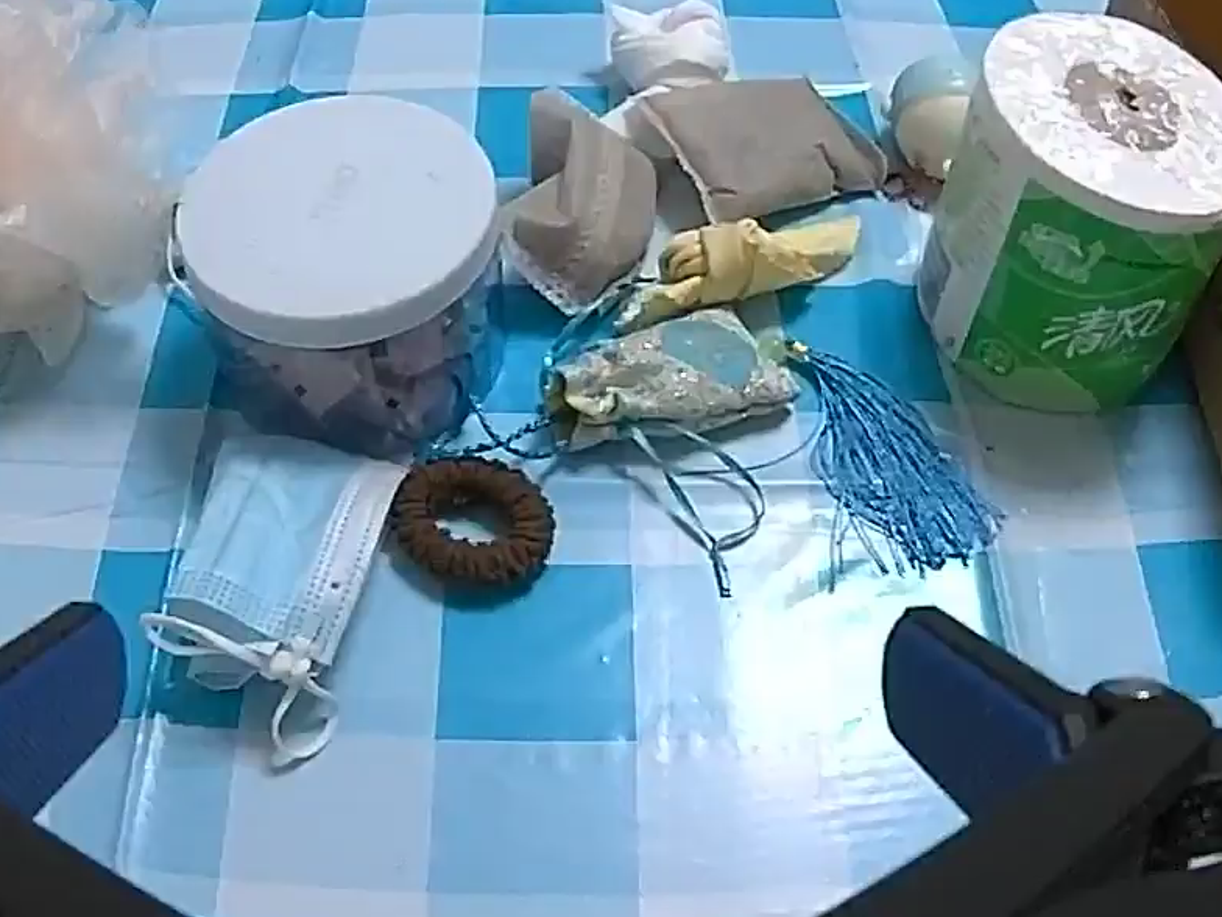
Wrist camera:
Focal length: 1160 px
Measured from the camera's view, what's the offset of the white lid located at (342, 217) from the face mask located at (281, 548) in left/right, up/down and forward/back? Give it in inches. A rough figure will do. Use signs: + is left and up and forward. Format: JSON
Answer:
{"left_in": 0, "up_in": 4, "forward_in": 1}
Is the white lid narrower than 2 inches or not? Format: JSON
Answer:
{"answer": false}
